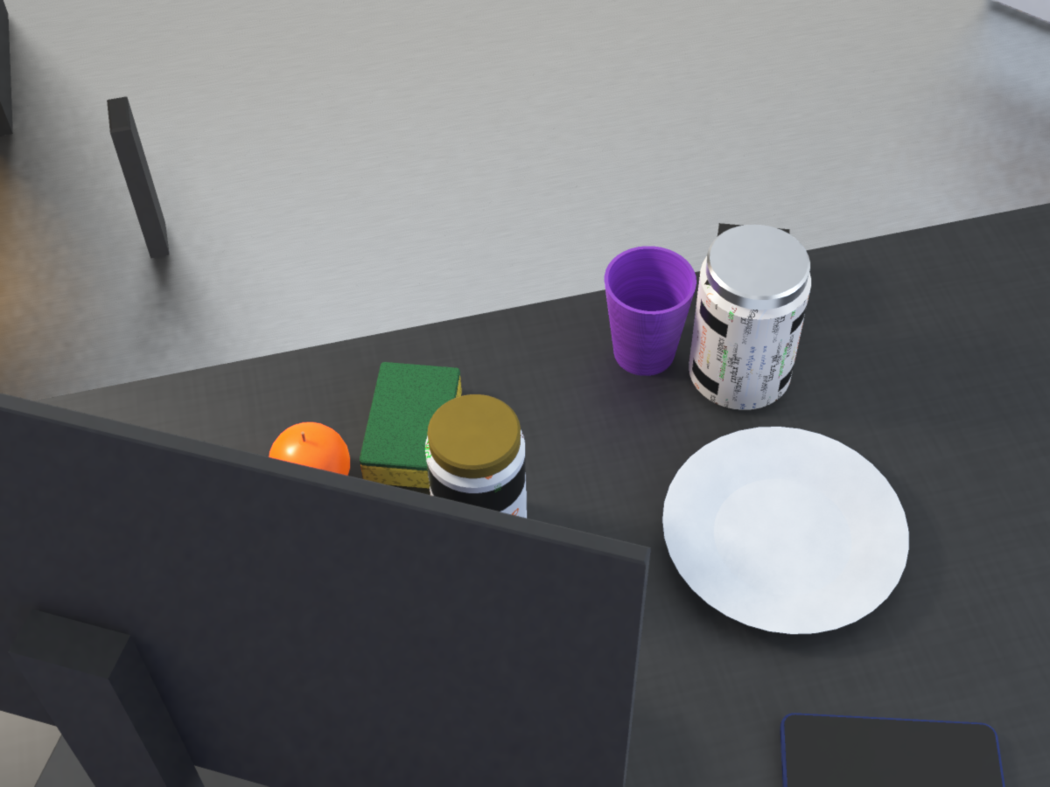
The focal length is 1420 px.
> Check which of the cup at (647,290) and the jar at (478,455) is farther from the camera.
the cup
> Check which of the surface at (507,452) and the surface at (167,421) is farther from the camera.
the surface at (167,421)
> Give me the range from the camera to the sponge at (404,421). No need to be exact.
111 centimeters
